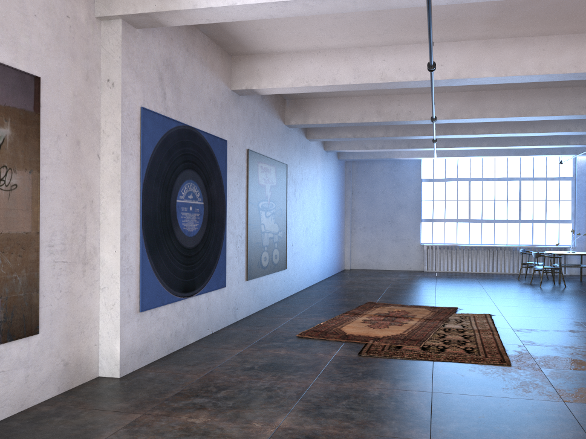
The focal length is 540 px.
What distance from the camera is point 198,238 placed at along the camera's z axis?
271 inches

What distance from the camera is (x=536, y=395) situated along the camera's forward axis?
4622 mm

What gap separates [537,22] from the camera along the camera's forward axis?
6365 mm

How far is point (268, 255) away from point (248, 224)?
122 cm

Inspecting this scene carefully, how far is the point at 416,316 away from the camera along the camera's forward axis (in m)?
8.39

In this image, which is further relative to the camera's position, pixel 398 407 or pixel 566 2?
pixel 566 2

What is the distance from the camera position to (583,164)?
1588cm

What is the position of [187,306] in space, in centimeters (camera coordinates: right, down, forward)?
(-129, 107, 662)

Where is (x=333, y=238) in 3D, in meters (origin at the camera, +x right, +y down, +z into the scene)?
(1.19, 0.57, 15.66)

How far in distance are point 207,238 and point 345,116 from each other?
4472 millimetres

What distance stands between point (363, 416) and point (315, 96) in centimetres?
740

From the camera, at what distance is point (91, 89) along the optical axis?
17.0ft

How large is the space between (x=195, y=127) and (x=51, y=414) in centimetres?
378

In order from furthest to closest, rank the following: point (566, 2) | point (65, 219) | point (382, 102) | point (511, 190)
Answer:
1. point (511, 190)
2. point (382, 102)
3. point (566, 2)
4. point (65, 219)

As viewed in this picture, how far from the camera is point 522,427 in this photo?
3.88 meters

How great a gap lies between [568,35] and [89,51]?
18.8 ft

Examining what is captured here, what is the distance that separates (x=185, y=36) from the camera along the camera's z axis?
21.5ft

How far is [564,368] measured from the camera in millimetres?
5472

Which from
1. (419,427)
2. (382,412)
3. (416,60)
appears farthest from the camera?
(416,60)

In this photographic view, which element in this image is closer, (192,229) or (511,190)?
(192,229)

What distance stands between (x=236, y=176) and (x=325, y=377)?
3.87 metres

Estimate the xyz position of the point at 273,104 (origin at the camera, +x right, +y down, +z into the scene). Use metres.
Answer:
(-0.37, -2.13, 9.93)

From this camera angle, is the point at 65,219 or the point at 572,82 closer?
the point at 65,219
